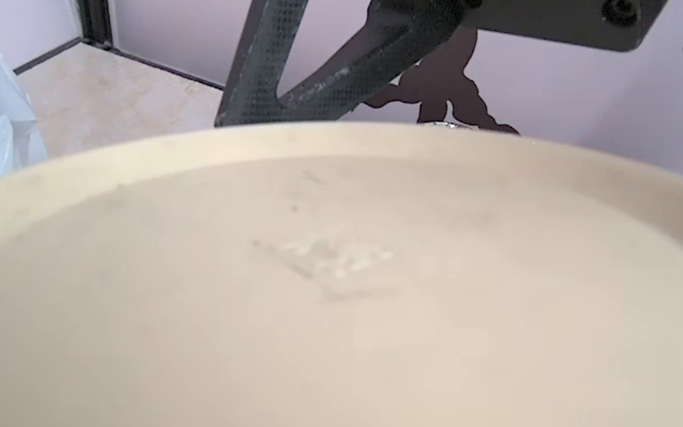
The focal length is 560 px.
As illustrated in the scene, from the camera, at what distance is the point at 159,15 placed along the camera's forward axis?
32.37 inches

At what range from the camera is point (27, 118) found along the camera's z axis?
0.246m

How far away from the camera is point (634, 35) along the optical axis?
129 mm

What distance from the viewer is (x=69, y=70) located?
0.725 meters

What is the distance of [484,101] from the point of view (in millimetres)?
736

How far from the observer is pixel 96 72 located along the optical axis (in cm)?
72.9
